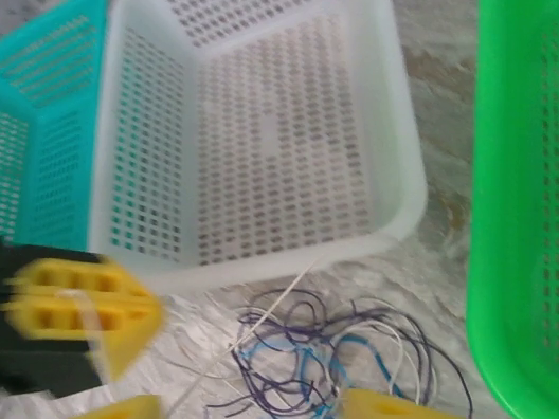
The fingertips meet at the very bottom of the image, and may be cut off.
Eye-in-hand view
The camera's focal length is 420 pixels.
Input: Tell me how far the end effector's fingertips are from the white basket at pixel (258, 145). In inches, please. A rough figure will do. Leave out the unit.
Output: 14
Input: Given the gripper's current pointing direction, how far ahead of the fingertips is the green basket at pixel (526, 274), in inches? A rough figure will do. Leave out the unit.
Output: 7
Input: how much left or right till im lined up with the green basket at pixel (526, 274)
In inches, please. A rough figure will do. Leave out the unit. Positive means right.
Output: 8
